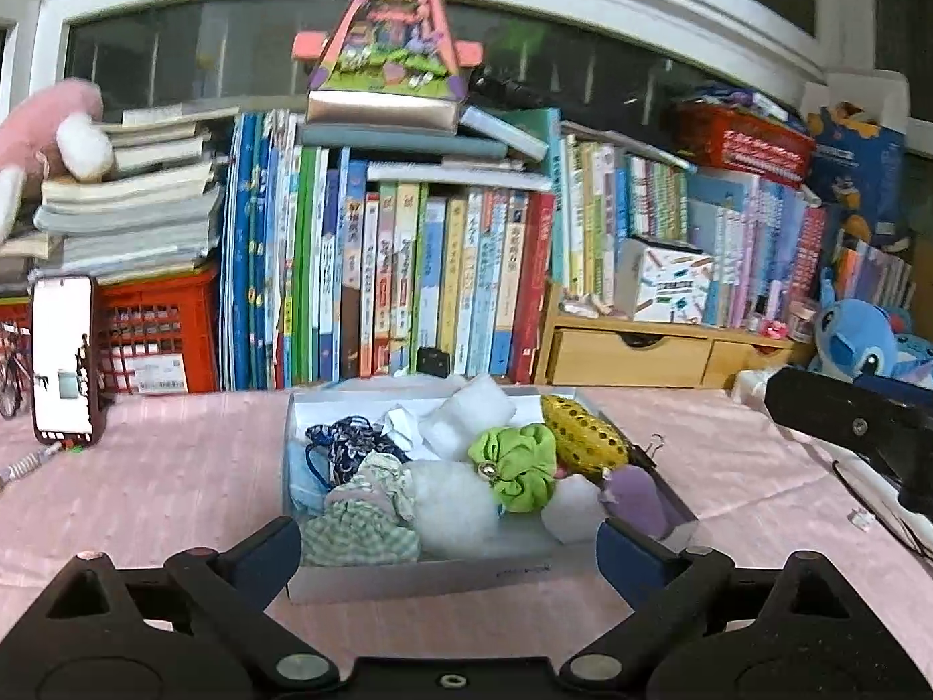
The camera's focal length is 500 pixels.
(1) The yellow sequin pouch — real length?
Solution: I make the yellow sequin pouch about 0.069 meters.
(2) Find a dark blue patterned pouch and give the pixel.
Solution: (352, 442)
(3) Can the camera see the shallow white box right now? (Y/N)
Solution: Y.
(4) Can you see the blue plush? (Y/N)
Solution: Y.
